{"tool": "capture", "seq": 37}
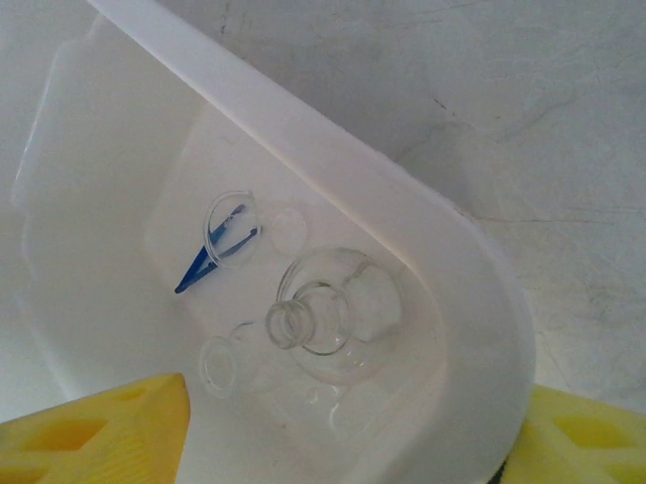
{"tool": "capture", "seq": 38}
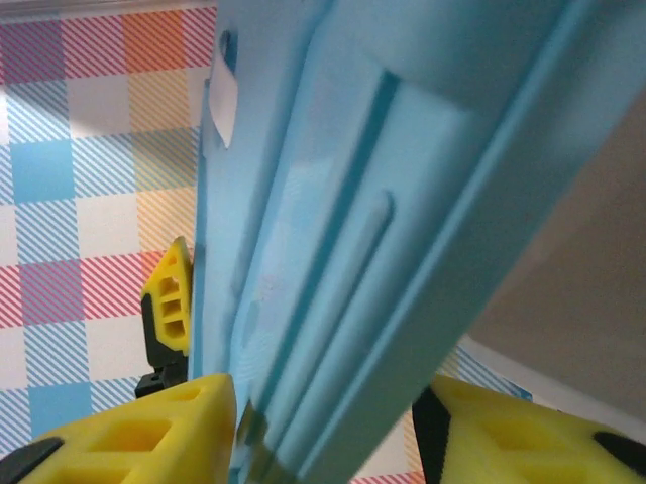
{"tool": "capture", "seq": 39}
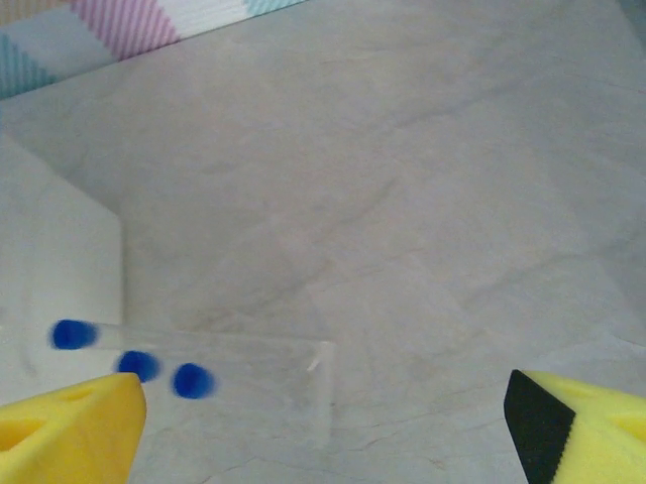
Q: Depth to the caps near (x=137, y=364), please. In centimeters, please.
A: 18.9 centimetres
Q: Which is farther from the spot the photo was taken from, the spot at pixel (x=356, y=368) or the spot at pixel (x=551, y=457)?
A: the spot at pixel (x=356, y=368)
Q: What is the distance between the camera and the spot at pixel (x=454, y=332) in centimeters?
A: 31.5 centimetres
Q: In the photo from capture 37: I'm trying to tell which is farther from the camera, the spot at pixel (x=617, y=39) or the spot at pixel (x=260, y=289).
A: the spot at pixel (x=260, y=289)
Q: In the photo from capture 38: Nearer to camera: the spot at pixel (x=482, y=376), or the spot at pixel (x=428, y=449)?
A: the spot at pixel (x=428, y=449)
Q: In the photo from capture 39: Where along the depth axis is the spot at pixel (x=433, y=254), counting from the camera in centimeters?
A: 33.6 centimetres
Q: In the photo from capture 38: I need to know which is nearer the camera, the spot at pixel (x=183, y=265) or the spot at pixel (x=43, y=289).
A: the spot at pixel (x=183, y=265)
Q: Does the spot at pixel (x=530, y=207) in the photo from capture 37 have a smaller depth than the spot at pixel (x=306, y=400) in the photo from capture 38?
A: nope
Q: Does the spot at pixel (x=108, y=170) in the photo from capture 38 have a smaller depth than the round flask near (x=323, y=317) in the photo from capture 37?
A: nope
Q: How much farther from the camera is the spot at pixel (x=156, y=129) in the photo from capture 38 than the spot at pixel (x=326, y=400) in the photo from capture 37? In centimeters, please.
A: 29.3 centimetres
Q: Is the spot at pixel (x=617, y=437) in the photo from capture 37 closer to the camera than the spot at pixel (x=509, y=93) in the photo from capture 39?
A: yep
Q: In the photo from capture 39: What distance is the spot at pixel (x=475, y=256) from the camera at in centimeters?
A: 32.9 centimetres
